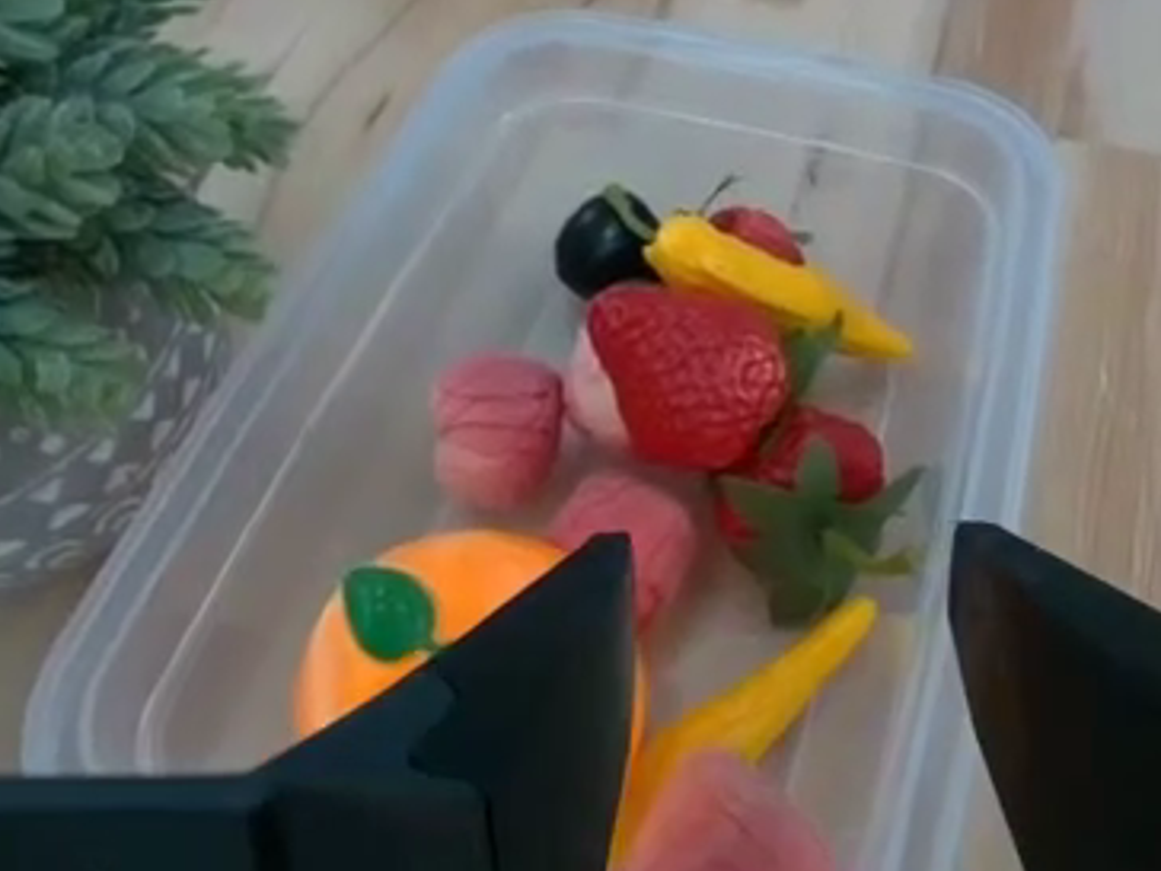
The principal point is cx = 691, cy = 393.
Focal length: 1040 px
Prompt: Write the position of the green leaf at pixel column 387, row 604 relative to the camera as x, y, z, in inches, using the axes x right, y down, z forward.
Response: (-1.7, 1.2, 5.8)

